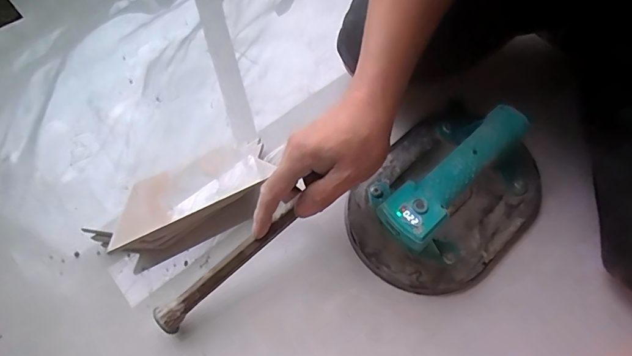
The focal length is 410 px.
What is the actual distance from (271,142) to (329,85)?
0.45 metres

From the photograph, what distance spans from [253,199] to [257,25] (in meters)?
1.20

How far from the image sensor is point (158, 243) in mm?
407

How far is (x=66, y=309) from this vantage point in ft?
1.29

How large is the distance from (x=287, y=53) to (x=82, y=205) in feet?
3.62

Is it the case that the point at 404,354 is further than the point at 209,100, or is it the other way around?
the point at 209,100

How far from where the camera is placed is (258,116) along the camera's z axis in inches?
73.82

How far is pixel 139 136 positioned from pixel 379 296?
35.89 inches

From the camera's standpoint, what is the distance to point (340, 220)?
1.404ft

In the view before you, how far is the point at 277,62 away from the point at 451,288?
151.7 centimetres

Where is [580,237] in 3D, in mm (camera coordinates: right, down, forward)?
(284, 64, 435)

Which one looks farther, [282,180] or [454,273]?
[454,273]

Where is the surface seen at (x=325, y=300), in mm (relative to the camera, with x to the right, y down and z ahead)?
(9, 121, 401)

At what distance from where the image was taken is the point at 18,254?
0.83 metres

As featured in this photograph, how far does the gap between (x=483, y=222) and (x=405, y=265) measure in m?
0.10

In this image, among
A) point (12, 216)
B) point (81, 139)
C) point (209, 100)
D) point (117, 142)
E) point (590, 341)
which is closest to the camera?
point (590, 341)

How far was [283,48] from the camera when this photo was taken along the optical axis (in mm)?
1717

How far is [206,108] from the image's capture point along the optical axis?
1.38 metres

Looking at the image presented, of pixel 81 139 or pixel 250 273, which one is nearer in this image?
pixel 250 273

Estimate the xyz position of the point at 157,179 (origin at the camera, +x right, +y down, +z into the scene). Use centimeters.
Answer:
(-15.8, 0.2, 40.4)

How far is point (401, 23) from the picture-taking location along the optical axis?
0.35 m

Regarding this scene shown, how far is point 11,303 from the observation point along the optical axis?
38.8cm

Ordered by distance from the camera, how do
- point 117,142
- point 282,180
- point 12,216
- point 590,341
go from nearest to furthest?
point 282,180, point 590,341, point 12,216, point 117,142
